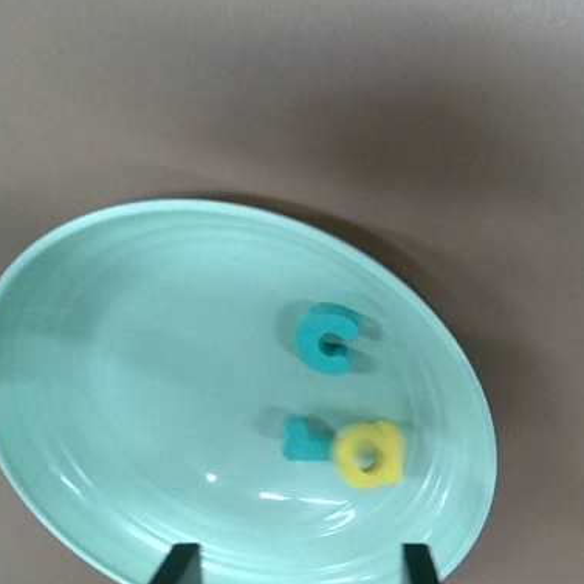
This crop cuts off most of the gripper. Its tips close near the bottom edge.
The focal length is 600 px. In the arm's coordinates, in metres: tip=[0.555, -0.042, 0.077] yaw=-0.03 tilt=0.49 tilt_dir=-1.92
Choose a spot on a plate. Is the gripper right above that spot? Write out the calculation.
Plate: pixel (141, 374)
Where the gripper would land: (342, 402)
Offset right in the picture ≈ -0.081 m
Offset up in the picture ≈ 0.005 m
Picture right, in the arm's axes = (cos(yaw), sin(yaw)) = (cos(-0.03), sin(-0.03)) = (1.000, -0.030)
Picture up, in the arm's axes = (-sin(yaw), cos(yaw)) = (0.030, 1.000)
Move = offset right * picture right + offset up * picture up = -0.081 * (1.000, -0.030) + 0.005 * (0.030, 1.000) = (-0.081, 0.007) m
Goal = tip + move = (0.555, -0.042) + (-0.081, 0.007) = (0.474, -0.035) m
Length of the move = sqrt((-0.081)^2 + 0.007^2) = 0.081 m
Lined up (within 0.02 m)? 0.081 >= 0.02, so no
